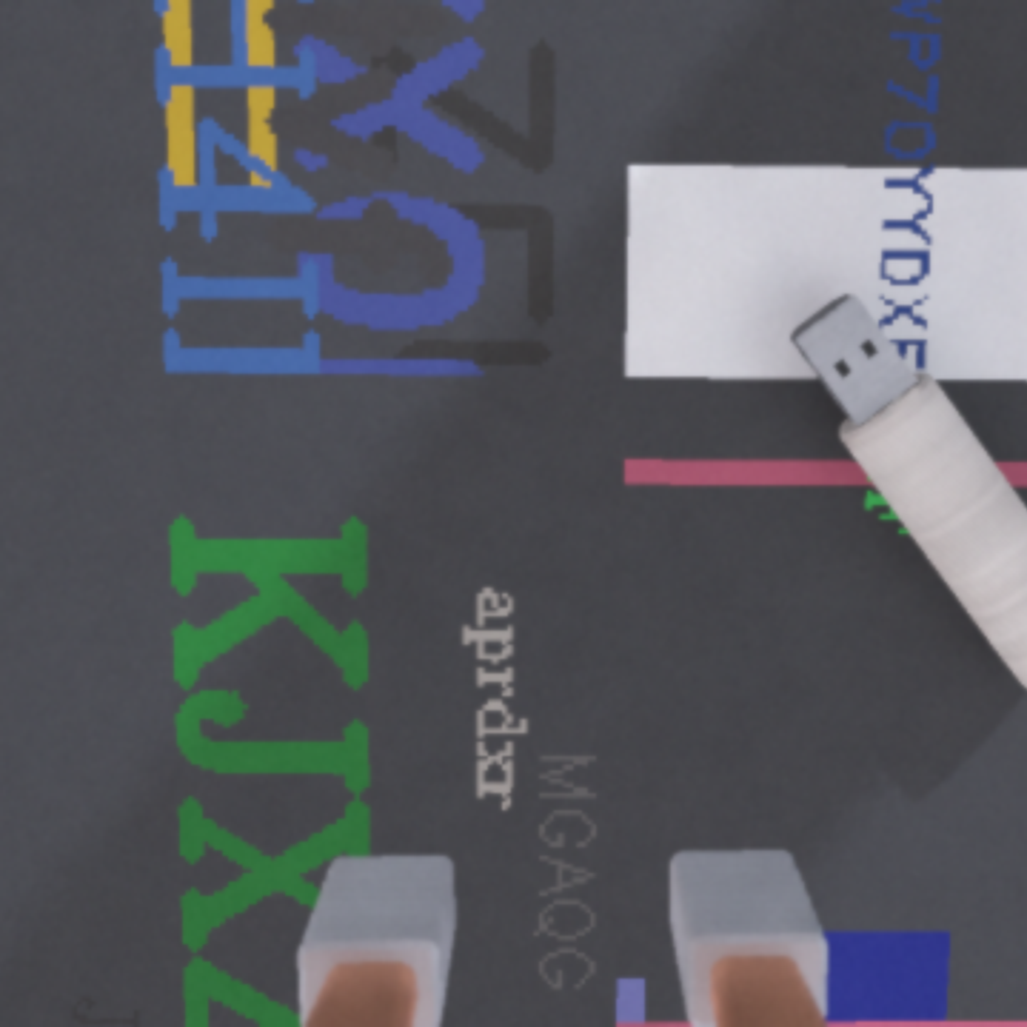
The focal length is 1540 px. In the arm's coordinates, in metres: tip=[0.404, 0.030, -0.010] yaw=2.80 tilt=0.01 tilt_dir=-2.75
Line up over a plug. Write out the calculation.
Plug: at (954, 500)
Going straight down, the gripper lands at: (557, 714)
Error right in the picture ~ 0.044 m
Error up in the picture ~ 0.026 m
Picture right, in the arm's axes = (cos(yaw), sin(yaw)) = (cos(2.80), sin(2.80)) = (-0.942, 0.335)
Picture up, in the arm's axes = (-sin(yaw), cos(yaw)) = (-0.335, -0.942)
Move = error right * picture right + error up * picture up = 0.044 * (-0.942, 0.335) + 0.026 * (-0.335, -0.942) = (-0.050, -0.010) m
Target = tip + move = (0.404, 0.030) + (-0.050, -0.010) = (0.354, 0.020) m
Length of the move = sqrt((-0.050)**2 + (-0.010)**2) = 0.051 m
Already lined up (within 0.02 m)? 0.051 >= 0.02, so no
